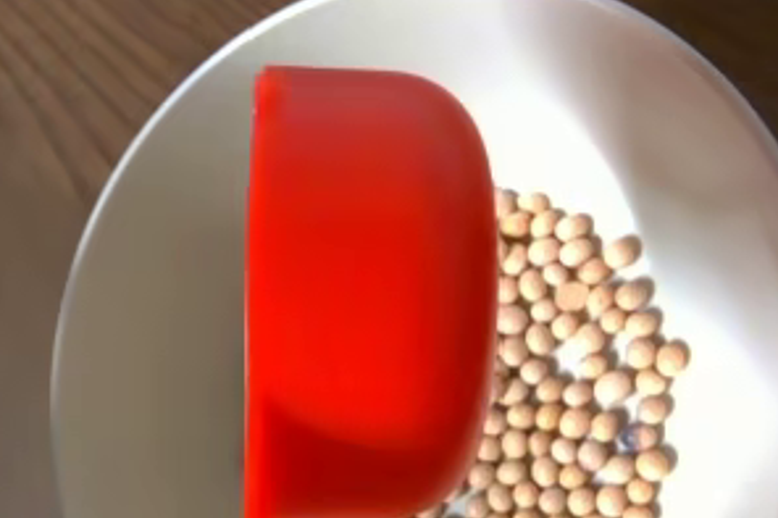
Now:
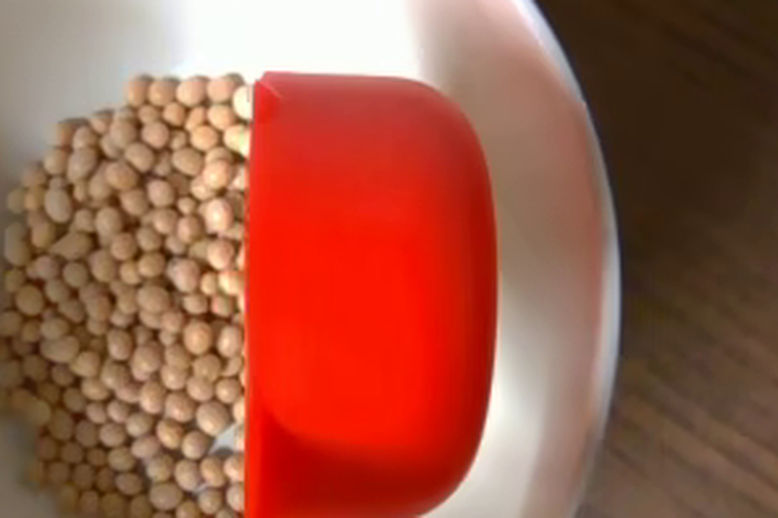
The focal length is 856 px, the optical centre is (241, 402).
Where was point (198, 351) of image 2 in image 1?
hidden
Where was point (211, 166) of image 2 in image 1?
hidden
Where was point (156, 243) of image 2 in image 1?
hidden
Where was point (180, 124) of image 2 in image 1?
hidden
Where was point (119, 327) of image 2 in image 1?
hidden
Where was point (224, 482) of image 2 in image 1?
out of view
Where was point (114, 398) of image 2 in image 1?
hidden
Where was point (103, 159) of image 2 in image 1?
hidden
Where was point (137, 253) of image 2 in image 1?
hidden
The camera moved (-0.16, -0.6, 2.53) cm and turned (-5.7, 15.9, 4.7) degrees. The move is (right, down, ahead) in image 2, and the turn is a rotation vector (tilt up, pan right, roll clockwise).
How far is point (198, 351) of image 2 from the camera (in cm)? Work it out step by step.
Same point in image 1: hidden, so can't triangulate
Depth by eye: about 20.1 cm
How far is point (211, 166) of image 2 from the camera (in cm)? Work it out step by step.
Same point in image 1: hidden, so can't triangulate
Depth by eye: about 19.5 cm
